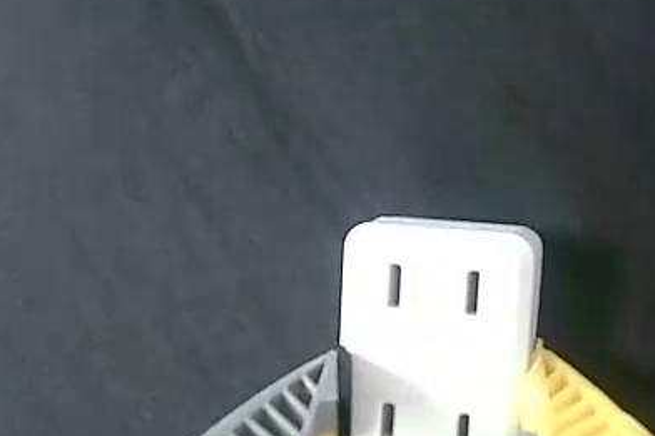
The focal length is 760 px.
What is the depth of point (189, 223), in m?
0.18
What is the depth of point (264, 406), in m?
0.11
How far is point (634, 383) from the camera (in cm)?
15.6
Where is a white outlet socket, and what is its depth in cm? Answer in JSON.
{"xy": [440, 309], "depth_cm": 12.3}
